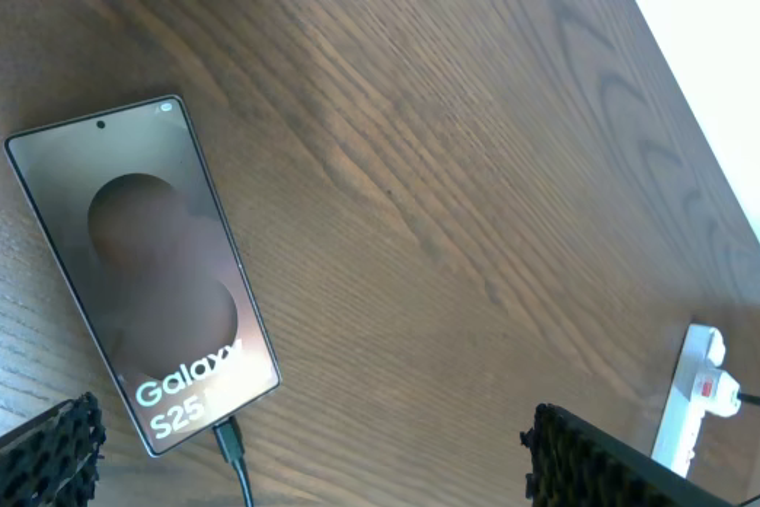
Query: As the camera sees it, how much left or right, up or down, and forward or back does the white adapter at (705, 386) need to travel to get to the phone at (109, 166)?
Result: Left by 566 millimetres, up by 195 millimetres, back by 368 millimetres.
Query: For grasp planning: is the width of the phone less than 53 millimetres? Write 1 for yes and 0 for no.
Result: 0
